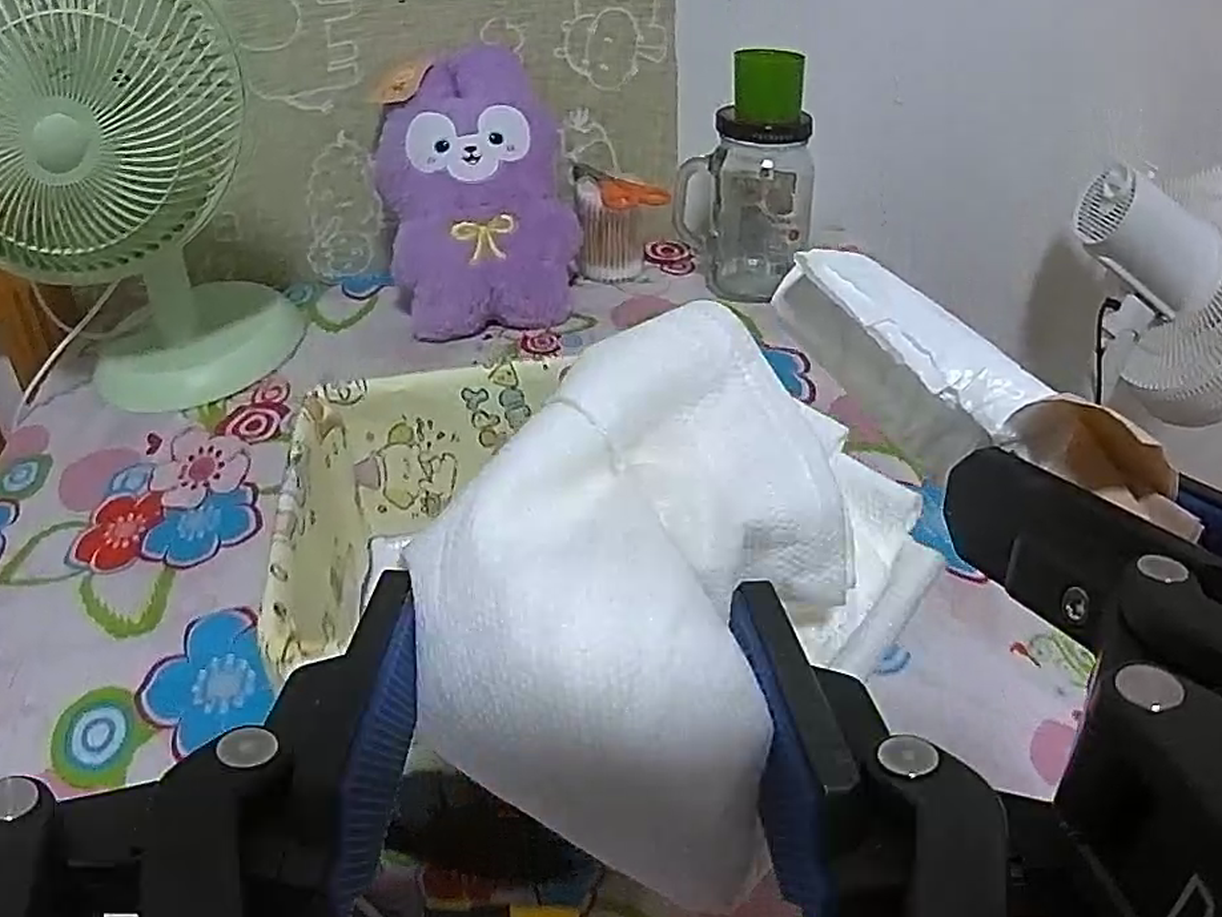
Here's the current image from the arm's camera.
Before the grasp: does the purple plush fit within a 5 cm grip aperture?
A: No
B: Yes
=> A
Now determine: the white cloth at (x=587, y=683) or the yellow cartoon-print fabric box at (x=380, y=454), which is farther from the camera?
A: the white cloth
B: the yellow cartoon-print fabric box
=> B
